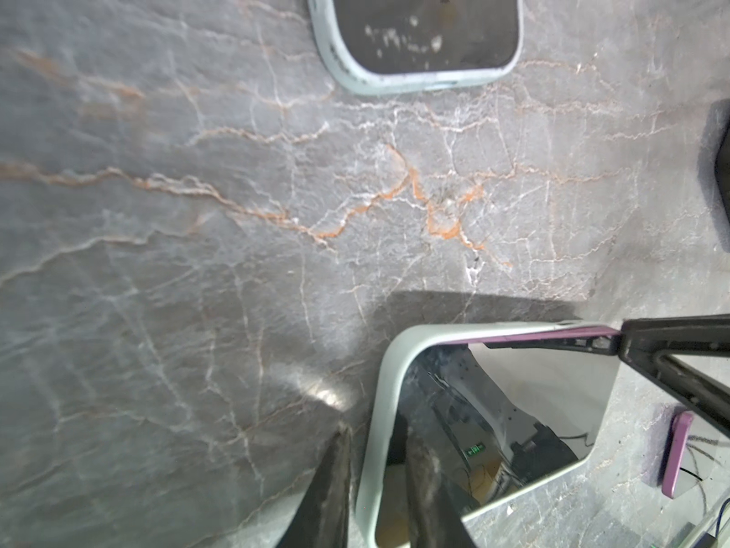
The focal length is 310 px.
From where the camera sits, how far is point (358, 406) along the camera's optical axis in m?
0.10

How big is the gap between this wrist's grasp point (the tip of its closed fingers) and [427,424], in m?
0.02

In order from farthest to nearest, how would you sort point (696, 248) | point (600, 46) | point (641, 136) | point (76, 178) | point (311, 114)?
point (696, 248) → point (641, 136) → point (600, 46) → point (311, 114) → point (76, 178)

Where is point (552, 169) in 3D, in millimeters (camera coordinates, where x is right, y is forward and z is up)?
(86, 137, 45)

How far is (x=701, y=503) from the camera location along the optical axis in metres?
0.35

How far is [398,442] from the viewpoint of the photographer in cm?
9.5

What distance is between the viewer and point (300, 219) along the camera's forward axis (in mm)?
86

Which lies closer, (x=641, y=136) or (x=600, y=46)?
(x=600, y=46)

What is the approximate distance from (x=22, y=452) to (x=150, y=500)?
0.03 metres

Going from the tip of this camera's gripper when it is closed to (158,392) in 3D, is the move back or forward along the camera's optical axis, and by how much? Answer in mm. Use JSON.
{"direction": "back", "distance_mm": 20}

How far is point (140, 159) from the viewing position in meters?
0.07

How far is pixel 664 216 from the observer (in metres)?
0.20

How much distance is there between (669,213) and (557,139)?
0.15 metres

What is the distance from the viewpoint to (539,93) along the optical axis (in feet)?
0.42

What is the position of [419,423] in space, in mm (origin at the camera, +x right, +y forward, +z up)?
(18, 98, -45)

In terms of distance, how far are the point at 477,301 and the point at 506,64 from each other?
80 millimetres

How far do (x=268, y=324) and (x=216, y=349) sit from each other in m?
0.01

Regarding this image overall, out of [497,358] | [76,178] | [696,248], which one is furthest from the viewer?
[696,248]

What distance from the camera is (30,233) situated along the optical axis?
6.1 centimetres

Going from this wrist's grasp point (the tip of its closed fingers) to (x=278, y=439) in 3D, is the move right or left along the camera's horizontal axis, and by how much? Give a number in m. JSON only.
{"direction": "left", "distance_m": 0.028}

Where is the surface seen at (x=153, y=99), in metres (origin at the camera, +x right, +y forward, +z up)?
(-0.046, 0.067, 0.035)

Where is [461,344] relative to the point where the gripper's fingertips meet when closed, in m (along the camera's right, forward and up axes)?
(0.030, 0.007, 0.028)

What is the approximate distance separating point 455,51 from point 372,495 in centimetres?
13.0

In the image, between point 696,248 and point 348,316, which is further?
point 696,248

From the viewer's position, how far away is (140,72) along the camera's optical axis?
2.59 inches

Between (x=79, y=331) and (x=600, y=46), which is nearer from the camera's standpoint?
(x=79, y=331)

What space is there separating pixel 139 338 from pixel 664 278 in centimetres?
30.9
